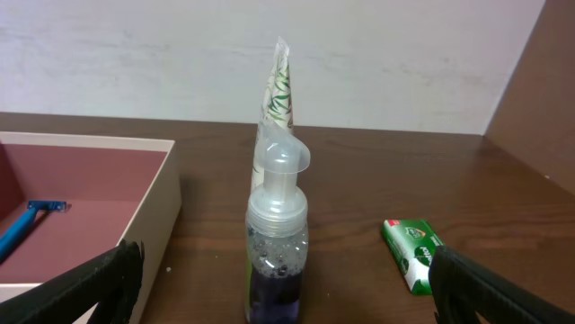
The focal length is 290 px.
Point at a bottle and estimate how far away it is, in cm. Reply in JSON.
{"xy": [276, 215], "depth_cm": 18.4}
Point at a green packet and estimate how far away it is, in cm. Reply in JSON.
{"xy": [410, 237], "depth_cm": 32.0}
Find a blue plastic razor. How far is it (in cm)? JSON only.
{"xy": [16, 232], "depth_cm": 29.8}
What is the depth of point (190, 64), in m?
0.541
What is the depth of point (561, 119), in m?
0.500
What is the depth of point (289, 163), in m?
0.172
